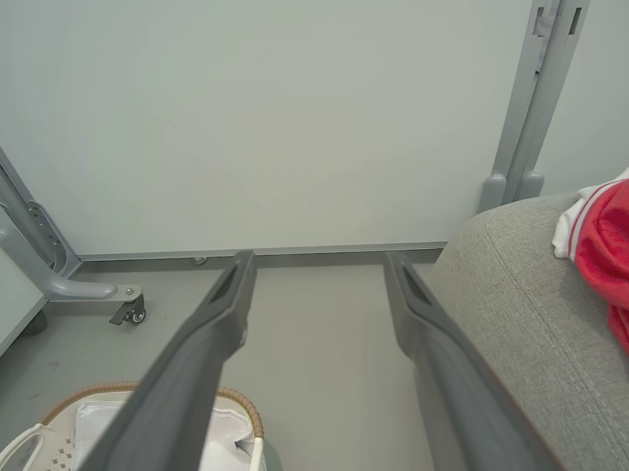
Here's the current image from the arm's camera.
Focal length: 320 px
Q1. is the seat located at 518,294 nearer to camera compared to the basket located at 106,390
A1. yes

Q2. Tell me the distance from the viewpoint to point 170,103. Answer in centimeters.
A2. 55.6 cm

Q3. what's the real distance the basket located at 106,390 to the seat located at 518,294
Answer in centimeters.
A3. 50.4 cm

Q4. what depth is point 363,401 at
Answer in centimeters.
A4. 52.9 cm

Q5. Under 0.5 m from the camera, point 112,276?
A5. no

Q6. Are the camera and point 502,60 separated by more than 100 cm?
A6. no

